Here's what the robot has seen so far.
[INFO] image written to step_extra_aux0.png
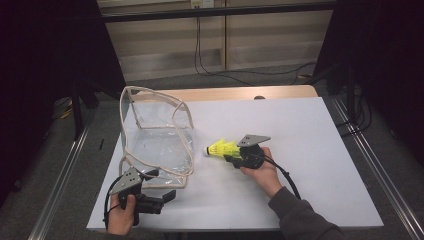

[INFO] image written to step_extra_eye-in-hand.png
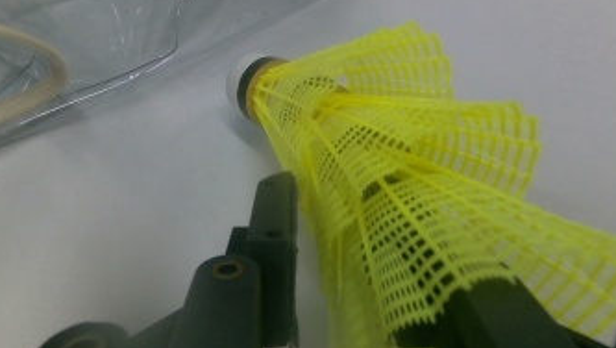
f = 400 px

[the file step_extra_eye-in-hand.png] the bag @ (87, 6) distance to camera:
24.0 cm
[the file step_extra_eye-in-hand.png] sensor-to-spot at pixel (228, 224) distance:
13.6 cm
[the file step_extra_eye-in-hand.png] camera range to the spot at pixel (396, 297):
7.2 cm
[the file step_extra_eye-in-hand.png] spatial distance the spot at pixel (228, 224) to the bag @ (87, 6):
19.1 cm
